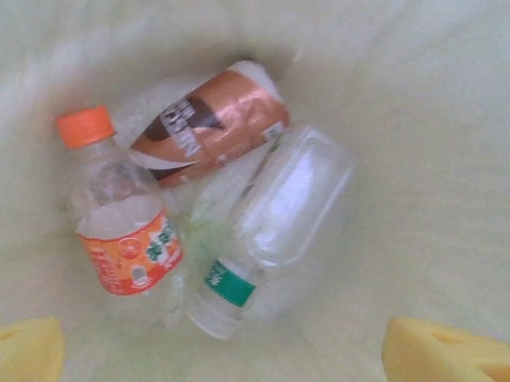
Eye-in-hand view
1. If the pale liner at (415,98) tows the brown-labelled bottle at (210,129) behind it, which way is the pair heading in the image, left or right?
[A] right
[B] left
[A]
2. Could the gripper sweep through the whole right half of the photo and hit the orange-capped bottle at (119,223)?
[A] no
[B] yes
[A]
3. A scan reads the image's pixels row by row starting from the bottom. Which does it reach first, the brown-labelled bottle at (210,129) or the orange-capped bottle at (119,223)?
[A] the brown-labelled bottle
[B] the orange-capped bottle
[B]
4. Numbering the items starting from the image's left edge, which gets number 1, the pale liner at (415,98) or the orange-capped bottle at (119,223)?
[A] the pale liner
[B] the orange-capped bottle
[B]
